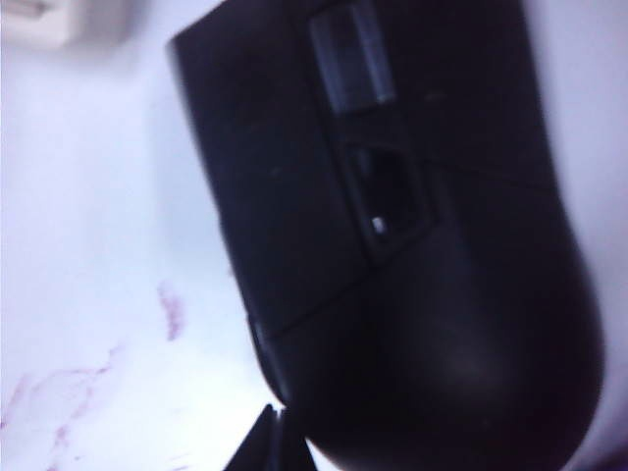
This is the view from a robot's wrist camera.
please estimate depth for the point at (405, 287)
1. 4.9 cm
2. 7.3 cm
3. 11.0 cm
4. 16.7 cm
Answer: 3
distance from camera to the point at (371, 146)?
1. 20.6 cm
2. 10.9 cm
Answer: 2
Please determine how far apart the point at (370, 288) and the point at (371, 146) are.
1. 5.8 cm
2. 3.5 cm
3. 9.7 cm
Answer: 2
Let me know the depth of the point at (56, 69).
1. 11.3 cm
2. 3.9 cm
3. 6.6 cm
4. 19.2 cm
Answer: 1
